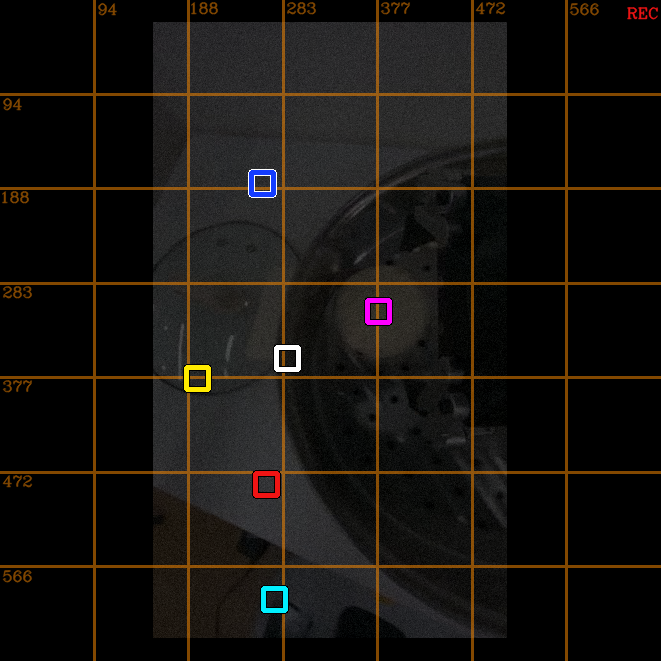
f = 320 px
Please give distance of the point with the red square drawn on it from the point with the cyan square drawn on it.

624 mm.

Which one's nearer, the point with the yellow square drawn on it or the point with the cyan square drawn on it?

The point with the yellow square drawn on it.

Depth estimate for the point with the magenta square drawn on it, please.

242 mm.

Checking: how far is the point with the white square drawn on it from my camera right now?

237 mm.

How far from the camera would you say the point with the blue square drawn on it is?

548 mm.

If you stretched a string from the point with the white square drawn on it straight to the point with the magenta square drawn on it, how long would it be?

77 mm.

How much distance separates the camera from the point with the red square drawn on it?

416 mm.

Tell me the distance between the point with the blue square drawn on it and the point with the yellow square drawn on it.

346 mm.

